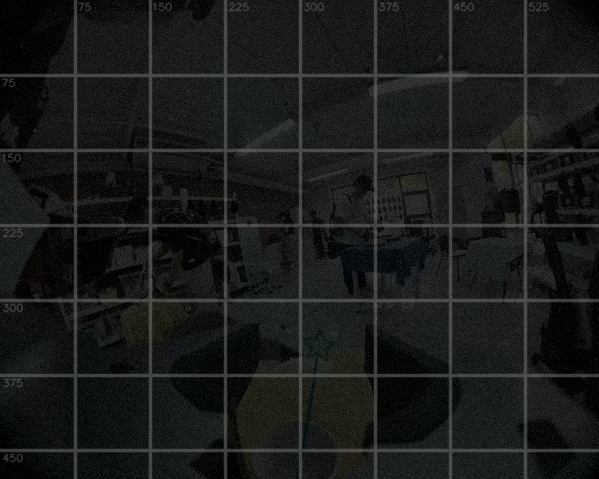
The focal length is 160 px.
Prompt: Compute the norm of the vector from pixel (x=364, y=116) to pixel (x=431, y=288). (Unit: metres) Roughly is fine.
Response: Somewhere around 3.1 m.

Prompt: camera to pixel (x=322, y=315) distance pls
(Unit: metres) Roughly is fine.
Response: 1.9 m from the camera.

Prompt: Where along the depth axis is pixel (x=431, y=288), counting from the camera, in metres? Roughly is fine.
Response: Approximately 1.9 m.

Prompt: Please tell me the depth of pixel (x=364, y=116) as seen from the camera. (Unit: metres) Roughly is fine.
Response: Maybe 2.3 m.

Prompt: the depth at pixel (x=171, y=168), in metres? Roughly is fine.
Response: Somewhere near 2.5 m.

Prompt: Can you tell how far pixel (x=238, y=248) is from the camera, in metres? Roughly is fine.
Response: It's roughly 3.1 m from the lens.

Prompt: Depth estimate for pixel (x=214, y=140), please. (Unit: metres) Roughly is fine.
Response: Estimated at 2.3 m.

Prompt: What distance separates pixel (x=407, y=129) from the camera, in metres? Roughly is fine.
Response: It's about 2.5 m away.

